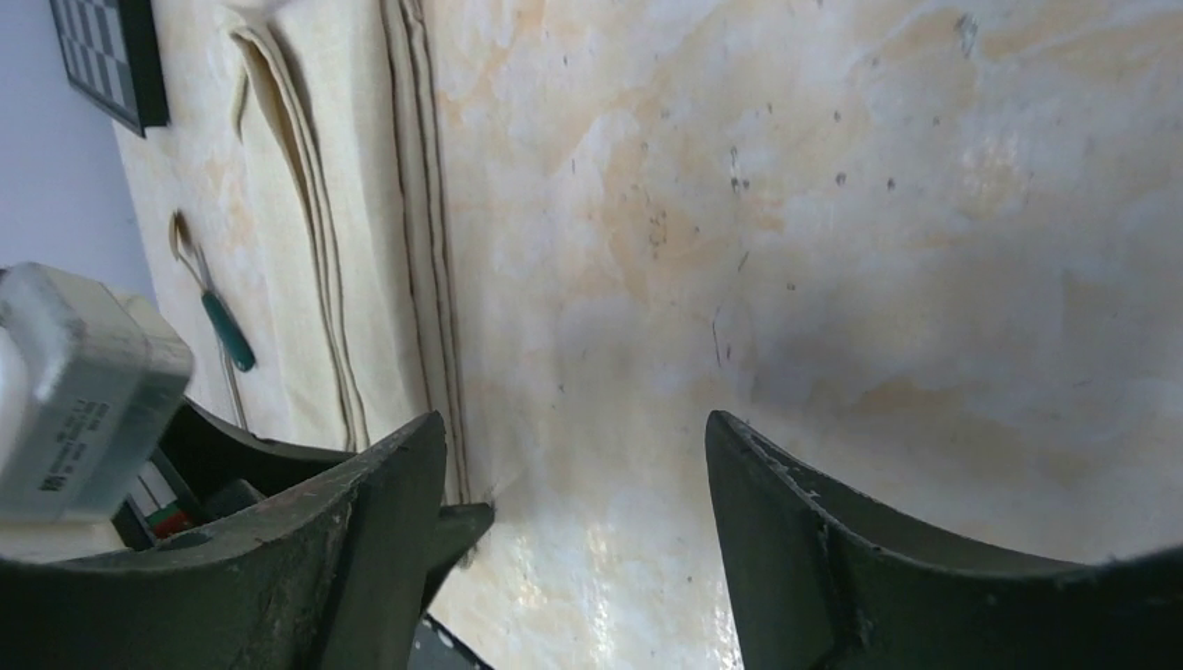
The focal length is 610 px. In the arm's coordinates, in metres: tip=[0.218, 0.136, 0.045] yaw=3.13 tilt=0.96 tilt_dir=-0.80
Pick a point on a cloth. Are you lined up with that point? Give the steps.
Cloth: pixel (334, 108)
Going straight down, the gripper lands at: (661, 390)
Offset right in the picture ≈ -0.173 m
Offset up in the picture ≈ 0.089 m
Picture right, in the arm's axes = (cos(yaw), sin(yaw)) = (cos(3.13), sin(3.13)) = (-1.000, 0.012)
Picture up, in the arm's axes = (-sin(yaw), cos(yaw)) = (-0.012, -1.000)
Move = offset right × picture right + offset up × picture up = -0.173 × (-1.000, 0.012) + 0.089 × (-0.012, -1.000) = (0.172, -0.091) m
New position = tip + move = (0.218, 0.136) + (0.172, -0.091) = (0.390, 0.045) m
Distance to move = √(0.172² + (-0.091)²) = 0.195 m
Lined up (within 0.02 m)? 0.195 ≥ 0.02, so no
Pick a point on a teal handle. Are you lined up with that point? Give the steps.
Teal handle: pixel (223, 321)
Going straight down, the gripper lands at: (661, 390)
Offset right in the picture ≈ -0.421 m
Offset up in the picture ≈ -0.046 m (measured parallel to the ground, though from here the point appears above the landing spot)
Picture right, in the arm's axes = (cos(yaw), sin(yaw)) = (cos(3.13), sin(3.13)) = (-1.000, 0.012)
Picture up, in the arm's axes = (-sin(yaw), cos(yaw)) = (-0.012, -1.000)
Move = offset right × picture right + offset up × picture up = -0.421 × (-1.000, 0.012) + (-0.046) × (-0.012, -1.000) = (0.422, 0.041) m
New position = tip + move = (0.218, 0.136) + (0.422, 0.041) = (0.640, 0.177) m
Distance to move = √(0.422² + 0.041²) = 0.424 m
Lined up (within 0.02 m)? 0.424 ≥ 0.02, so no
